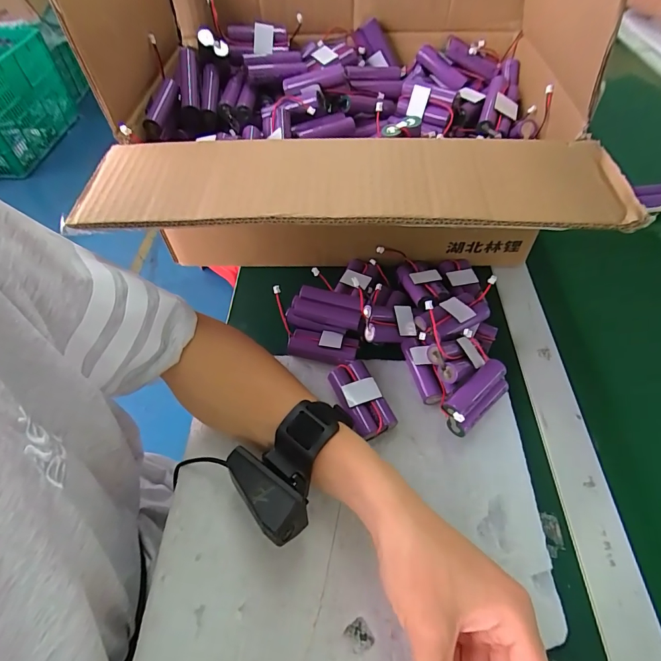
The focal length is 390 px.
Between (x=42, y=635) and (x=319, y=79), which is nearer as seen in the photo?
(x=42, y=635)

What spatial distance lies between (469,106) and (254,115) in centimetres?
24.2

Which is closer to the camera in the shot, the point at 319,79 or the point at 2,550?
the point at 2,550

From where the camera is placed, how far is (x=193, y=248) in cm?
44.1

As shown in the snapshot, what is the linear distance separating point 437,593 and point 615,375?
42.4 cm

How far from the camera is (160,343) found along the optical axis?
303mm

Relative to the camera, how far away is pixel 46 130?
1.92m

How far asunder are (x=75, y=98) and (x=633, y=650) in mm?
2888

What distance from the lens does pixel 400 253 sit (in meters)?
0.43

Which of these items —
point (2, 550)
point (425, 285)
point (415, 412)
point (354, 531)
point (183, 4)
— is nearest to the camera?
point (2, 550)

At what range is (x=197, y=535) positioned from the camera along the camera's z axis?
0.29 metres

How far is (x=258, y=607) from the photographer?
0.26 metres

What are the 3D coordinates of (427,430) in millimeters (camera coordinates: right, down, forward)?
(83, 85, 331)

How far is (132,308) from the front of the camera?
267 millimetres

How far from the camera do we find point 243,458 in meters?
0.28

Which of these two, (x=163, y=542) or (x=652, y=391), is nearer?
(x=163, y=542)

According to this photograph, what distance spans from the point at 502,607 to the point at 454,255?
0.33 m

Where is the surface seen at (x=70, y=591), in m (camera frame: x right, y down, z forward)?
(-0.138, 0.138, 0.204)

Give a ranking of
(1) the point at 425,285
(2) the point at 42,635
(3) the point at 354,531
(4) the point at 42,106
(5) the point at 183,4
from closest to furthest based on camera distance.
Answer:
(2) the point at 42,635
(3) the point at 354,531
(1) the point at 425,285
(5) the point at 183,4
(4) the point at 42,106

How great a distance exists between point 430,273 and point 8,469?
14.56 inches

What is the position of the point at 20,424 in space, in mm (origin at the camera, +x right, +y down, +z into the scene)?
(-167, 51, 208)

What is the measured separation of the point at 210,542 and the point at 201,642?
5.8 centimetres

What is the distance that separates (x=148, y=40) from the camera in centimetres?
38.3
